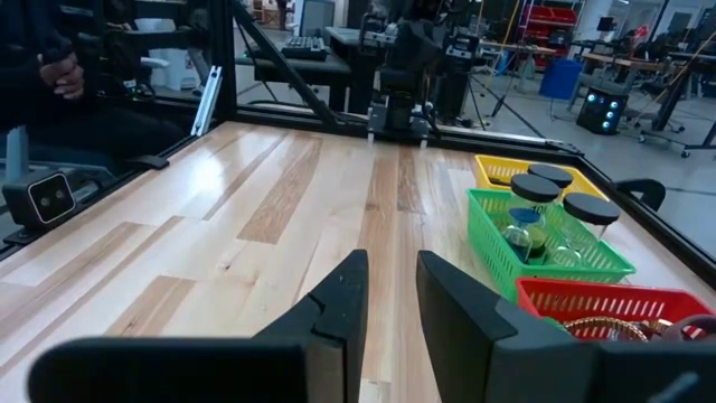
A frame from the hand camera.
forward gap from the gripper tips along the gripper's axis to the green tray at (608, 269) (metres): 0.184
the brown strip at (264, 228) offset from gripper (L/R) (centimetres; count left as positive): +12.0
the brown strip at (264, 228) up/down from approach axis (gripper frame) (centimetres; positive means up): -12.1
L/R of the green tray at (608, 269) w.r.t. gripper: right
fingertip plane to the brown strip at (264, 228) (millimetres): 292
